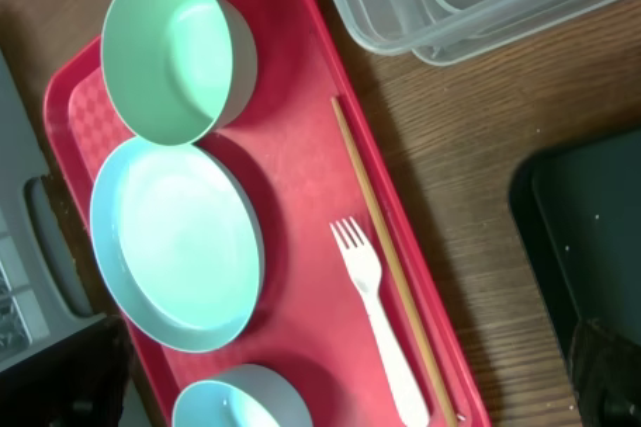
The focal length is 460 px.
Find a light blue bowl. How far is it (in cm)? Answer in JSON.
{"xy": [208, 398], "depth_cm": 36.6}
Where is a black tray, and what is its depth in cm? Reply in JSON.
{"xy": [624, 194], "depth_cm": 24.6}
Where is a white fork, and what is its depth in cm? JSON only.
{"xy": [359, 253], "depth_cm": 31.2}
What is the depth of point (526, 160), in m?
0.262
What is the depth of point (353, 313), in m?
0.329
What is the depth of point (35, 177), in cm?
44.7
